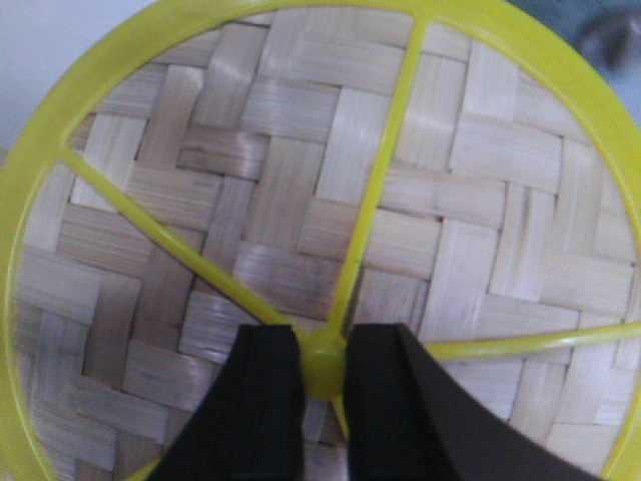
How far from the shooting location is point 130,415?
0.408 ft

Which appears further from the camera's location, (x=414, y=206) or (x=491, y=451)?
(x=414, y=206)

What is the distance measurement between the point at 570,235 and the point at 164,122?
0.359ft

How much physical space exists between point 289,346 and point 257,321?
0.023 meters

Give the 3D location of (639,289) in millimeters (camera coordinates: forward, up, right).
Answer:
(128, -15, 83)

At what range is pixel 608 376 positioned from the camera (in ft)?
0.407

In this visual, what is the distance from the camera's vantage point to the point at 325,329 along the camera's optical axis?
0.393 feet

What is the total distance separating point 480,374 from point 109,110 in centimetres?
11.9

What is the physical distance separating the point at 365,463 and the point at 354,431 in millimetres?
10

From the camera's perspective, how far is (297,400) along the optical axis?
0.299ft

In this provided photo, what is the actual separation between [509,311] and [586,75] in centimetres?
6.6

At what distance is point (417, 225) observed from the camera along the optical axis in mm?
122

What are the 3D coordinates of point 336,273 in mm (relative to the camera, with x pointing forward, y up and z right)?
(121, -11, 5)

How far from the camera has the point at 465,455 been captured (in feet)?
0.227

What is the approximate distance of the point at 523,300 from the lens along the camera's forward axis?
122mm

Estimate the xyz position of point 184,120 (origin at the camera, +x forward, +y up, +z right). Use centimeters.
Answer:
(13.1, 2.9, -3.5)

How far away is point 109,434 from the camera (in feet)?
0.413

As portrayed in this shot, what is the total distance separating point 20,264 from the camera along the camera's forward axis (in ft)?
0.434

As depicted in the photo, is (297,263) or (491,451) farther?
(297,263)

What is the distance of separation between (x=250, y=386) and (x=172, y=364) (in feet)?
0.138
